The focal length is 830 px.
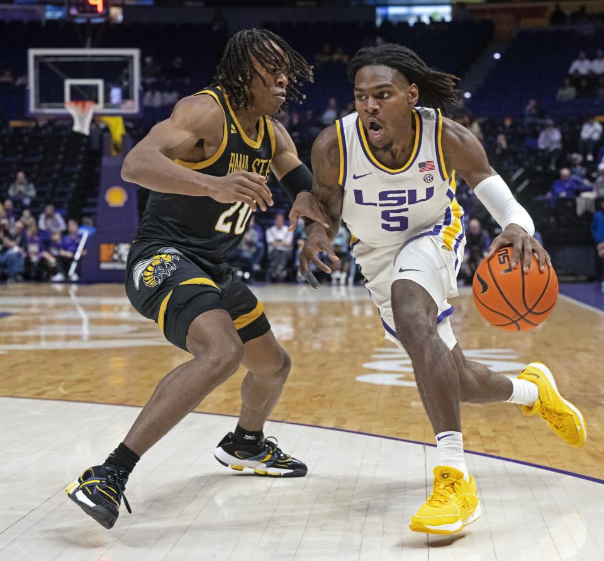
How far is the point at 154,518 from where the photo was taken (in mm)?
2934

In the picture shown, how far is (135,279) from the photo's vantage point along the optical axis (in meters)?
3.17

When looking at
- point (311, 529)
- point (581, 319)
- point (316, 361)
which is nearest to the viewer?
point (311, 529)

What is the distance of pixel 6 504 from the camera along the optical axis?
10.00 ft

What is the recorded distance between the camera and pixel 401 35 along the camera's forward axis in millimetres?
25125

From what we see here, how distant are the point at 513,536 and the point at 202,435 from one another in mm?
1924

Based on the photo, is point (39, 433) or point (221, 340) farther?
point (39, 433)

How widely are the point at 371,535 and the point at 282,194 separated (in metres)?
15.7

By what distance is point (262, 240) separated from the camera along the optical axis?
631 inches

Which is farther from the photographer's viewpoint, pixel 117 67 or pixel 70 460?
pixel 117 67

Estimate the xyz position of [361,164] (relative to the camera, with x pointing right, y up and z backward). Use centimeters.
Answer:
(24, 46, -329)

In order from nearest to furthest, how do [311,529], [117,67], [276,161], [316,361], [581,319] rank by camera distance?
[311,529] < [276,161] < [316,361] < [581,319] < [117,67]

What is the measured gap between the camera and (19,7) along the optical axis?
27.1m

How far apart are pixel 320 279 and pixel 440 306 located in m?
12.4

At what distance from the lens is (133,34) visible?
82.7 feet

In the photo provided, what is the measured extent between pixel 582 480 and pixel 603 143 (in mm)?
15697

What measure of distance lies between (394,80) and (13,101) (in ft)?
72.2

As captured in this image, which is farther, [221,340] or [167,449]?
[167,449]

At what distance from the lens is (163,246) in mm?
3244

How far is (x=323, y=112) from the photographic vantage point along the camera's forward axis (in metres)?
22.8

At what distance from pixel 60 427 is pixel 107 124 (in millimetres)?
15924

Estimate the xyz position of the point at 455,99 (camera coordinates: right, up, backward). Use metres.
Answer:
(0.65, 0.76, -3.48)

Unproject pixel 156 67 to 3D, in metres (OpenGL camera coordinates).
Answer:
(-4.15, 6.08, -23.55)
